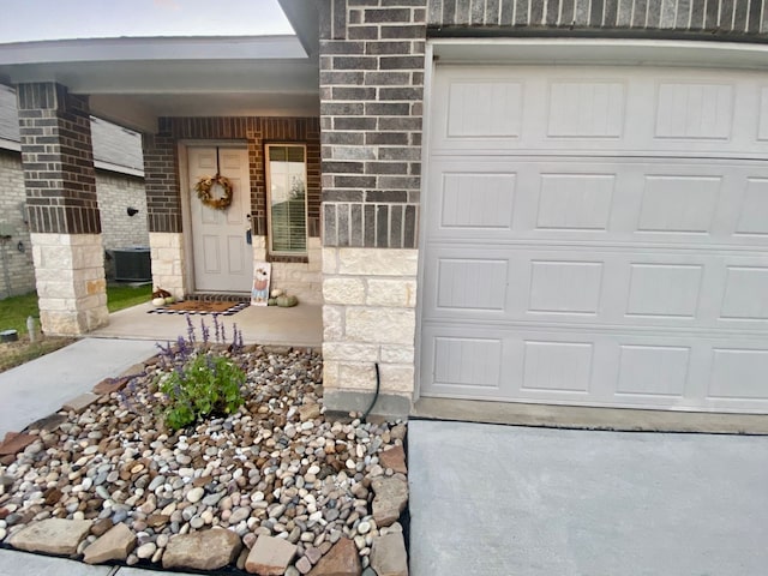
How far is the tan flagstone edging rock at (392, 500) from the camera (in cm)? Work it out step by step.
Edges: (389, 476), (389, 525)
True size ~ 21.3 cm
Apparent size = 525 - 476 = 49 px
Focal length ~ 360 px
Depth = focal length * true size / apparent size = 360 * 21.3 / 49 = 156.5 cm
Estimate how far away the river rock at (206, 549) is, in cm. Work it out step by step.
Edges: (164, 549), (241, 549)
True size ~ 27.3 cm
Apparent size = 241 - 164 = 77 px
Depth = focal length * true size / apparent size = 360 * 27.3 / 77 = 127.6 cm
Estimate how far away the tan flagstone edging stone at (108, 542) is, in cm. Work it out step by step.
Edges: (86, 563), (132, 530)
True size ~ 20.2 cm
Apparent size = sqrt((132 - 86)**2 + (563 - 530)**2) = 57 px
Depth = focal length * true size / apparent size = 360 * 20.2 / 57 = 127.6 cm
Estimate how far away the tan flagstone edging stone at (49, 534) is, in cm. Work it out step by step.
Edges: (12, 533), (84, 538)
True size ~ 26.9 cm
Apparent size = sqrt((84 - 12)**2 + (538 - 533)**2) = 72 px
Depth = focal length * true size / apparent size = 360 * 26.9 / 72 = 134.5 cm
